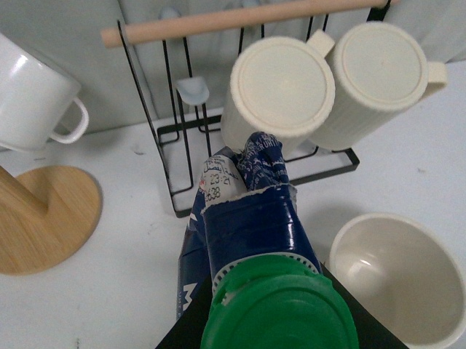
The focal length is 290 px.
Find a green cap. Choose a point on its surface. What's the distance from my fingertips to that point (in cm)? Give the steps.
Where the fingertips would meet: at (258, 240), depth ≈ 10.2 cm
Green cap: at (280, 309), depth ≈ 5.4 cm
Ahead = object depth − fingertip depth = 5.4 − 10.2 = -4.8 cm
Right of the fingertips ≈ 0.0 cm
Down from the fingertips ≈ 0.3 cm
Straight-line distance = √(ahead² + right² + down²) = √((-4.8)² + 0.0² + 0.3²) = 4.8 cm
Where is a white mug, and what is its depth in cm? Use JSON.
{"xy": [29, 98], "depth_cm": 20.7}
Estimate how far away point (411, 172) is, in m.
0.35
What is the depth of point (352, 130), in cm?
24.1
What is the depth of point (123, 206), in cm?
32.3
